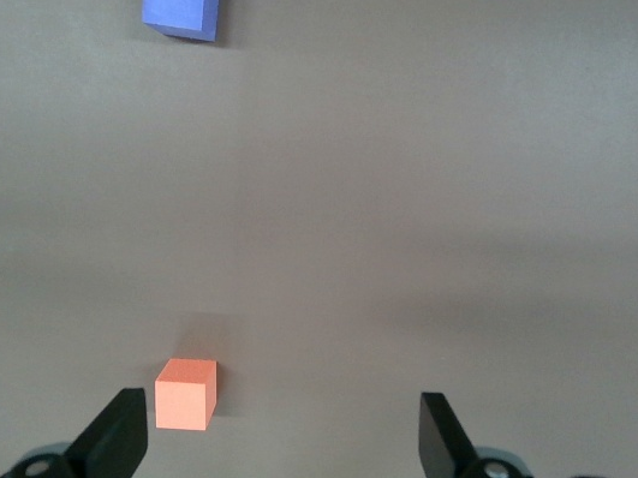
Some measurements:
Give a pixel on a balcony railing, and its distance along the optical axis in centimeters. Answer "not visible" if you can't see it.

not visible

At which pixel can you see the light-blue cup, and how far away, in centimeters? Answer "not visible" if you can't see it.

not visible

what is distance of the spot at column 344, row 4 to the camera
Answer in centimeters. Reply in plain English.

The spot at column 344, row 4 sits about 50.4 cm away.

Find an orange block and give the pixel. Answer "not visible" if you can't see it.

column 186, row 394

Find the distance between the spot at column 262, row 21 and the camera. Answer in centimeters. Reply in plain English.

Looks like 50.8 cm.

